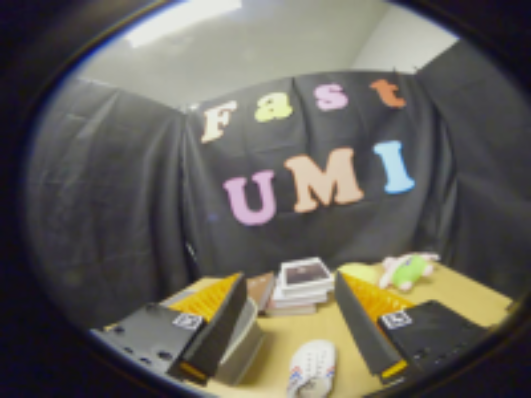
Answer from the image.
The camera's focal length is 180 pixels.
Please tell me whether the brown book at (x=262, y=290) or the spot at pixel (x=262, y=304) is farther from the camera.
The farther one is the brown book at (x=262, y=290).
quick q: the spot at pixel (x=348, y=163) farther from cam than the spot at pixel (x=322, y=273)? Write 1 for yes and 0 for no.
1
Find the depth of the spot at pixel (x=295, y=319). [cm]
It's 42.8 centimeters away.
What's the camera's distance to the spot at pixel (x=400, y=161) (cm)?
I'd say 74.2 centimeters.
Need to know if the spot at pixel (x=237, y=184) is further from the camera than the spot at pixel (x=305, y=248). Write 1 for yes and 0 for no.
1
